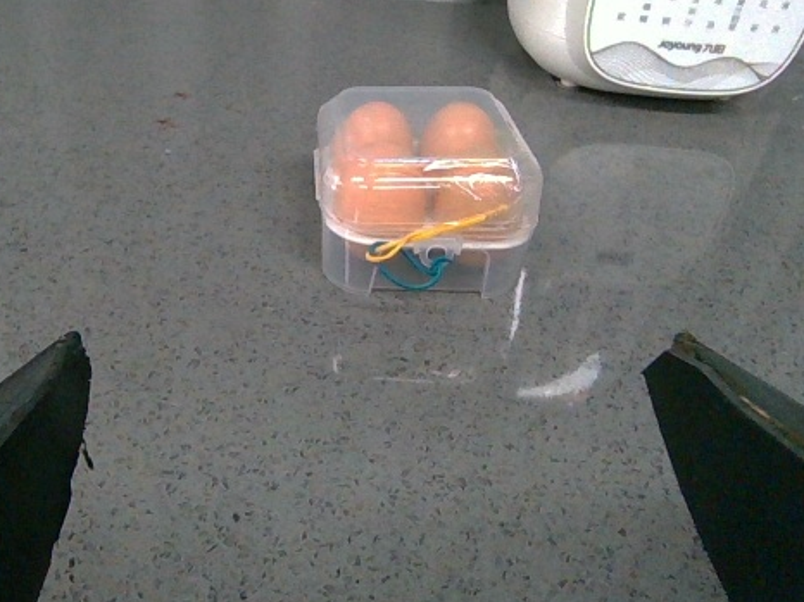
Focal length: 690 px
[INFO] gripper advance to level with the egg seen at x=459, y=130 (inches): 9.5
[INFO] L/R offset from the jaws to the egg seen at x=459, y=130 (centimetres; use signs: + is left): -6.7
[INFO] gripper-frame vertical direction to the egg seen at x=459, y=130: down
